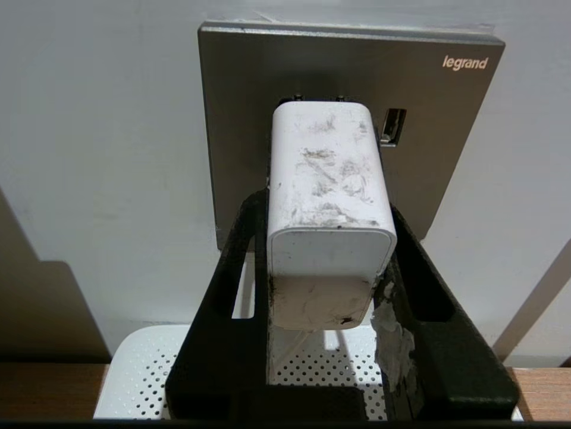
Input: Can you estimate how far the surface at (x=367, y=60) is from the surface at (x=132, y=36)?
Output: 7 cm
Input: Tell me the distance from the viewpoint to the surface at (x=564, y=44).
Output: 12 cm
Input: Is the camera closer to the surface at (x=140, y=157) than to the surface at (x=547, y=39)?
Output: No
